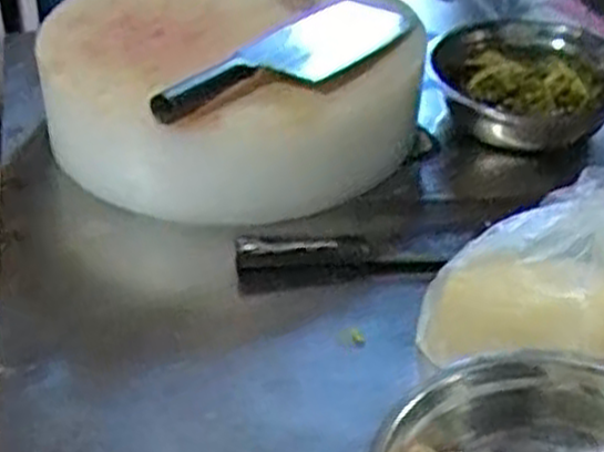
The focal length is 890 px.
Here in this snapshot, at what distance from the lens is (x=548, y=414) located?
1.819ft

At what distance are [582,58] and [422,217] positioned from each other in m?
0.284

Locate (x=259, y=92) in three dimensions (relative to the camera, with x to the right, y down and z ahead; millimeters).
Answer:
(-37, -117, 781)

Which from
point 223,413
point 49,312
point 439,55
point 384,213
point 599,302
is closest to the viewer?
point 599,302

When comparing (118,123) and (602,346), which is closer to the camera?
(602,346)

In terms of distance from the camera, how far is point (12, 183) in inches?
31.75

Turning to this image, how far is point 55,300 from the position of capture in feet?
2.346

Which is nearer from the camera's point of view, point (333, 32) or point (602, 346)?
point (602, 346)

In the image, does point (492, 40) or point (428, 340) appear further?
point (492, 40)

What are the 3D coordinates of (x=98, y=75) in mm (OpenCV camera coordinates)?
(-184, -136, 795)

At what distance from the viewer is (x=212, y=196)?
31.18 inches

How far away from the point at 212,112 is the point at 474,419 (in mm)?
343

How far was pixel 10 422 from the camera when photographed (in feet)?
2.001

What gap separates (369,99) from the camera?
78.0cm

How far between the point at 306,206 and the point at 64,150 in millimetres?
229

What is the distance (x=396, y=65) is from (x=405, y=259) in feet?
0.605

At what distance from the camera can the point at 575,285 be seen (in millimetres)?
555

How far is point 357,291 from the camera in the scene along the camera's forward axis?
0.742m

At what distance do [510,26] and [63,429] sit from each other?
621 millimetres

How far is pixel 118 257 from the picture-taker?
74.3 centimetres

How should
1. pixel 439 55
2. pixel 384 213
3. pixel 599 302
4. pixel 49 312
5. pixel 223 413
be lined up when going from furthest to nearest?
1. pixel 439 55
2. pixel 384 213
3. pixel 49 312
4. pixel 223 413
5. pixel 599 302

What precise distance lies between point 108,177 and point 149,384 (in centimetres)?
19.8

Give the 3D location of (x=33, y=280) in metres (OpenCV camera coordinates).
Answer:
(-0.221, 0.045, 0.723)
